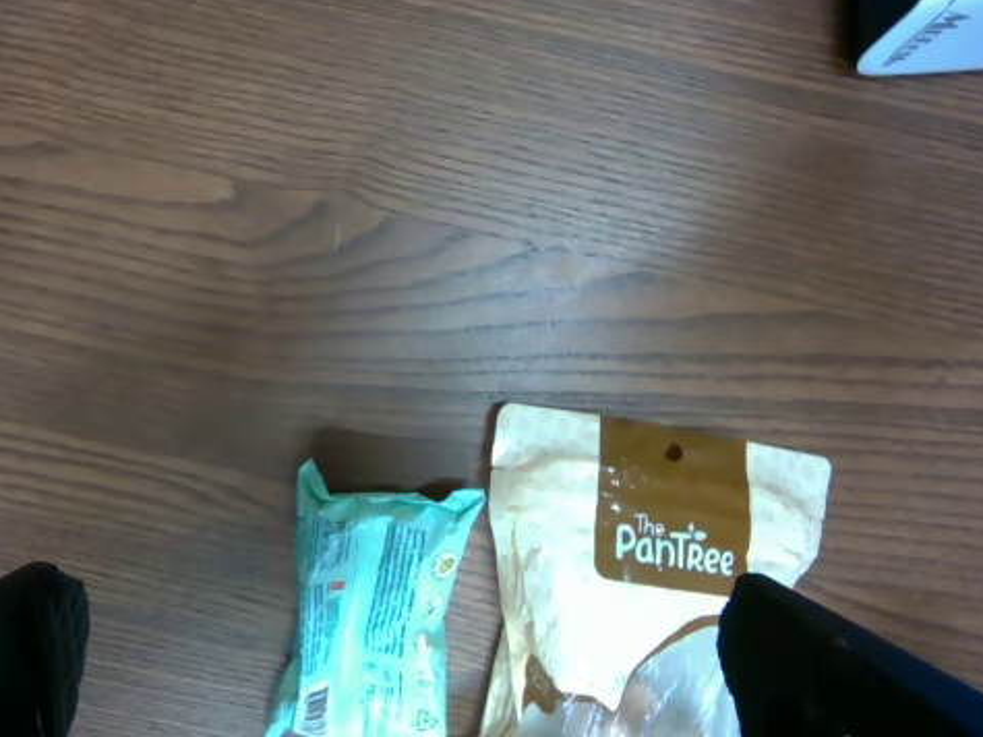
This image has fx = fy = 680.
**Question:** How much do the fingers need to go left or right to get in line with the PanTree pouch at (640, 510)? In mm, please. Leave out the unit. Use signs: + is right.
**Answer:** 100

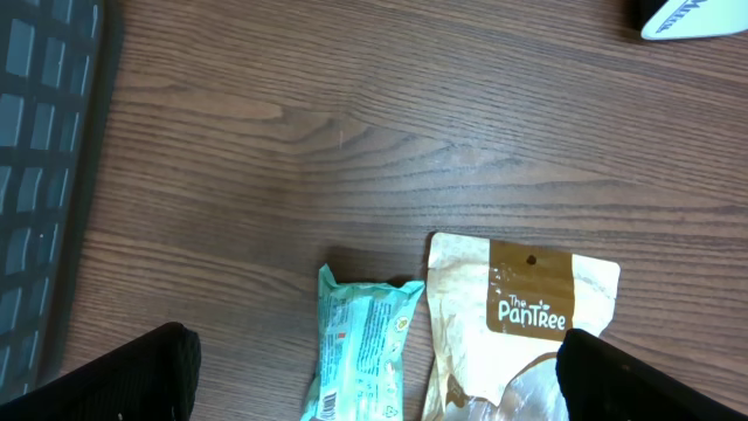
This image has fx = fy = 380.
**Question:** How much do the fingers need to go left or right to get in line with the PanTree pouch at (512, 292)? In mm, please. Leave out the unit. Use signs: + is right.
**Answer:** 100

